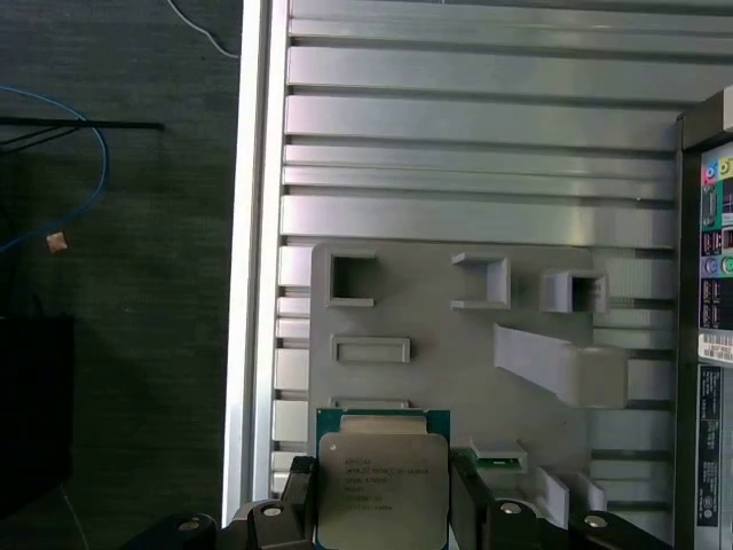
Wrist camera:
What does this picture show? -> A gripper holds a computer processor over a grey holder with raised slots, which sits on a ribbed metal surface beside a dark floor.
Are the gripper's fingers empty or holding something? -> They are holding something.
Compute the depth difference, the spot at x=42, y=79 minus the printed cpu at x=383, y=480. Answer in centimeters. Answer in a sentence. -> It's 105.4cm deeper.
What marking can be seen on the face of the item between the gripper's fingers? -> It has several lines of small printed text.
